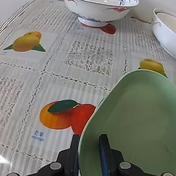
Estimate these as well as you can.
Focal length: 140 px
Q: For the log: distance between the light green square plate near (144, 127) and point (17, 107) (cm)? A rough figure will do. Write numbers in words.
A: Sixteen centimetres
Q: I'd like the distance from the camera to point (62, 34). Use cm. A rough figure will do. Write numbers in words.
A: Twenty-seven centimetres
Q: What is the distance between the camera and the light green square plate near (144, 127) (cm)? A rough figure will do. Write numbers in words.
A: Fourteen centimetres
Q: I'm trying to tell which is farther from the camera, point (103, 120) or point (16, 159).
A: Point (16, 159)
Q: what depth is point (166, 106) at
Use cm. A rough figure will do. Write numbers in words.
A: Fourteen centimetres
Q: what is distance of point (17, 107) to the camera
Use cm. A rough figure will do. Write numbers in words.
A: Eighteen centimetres
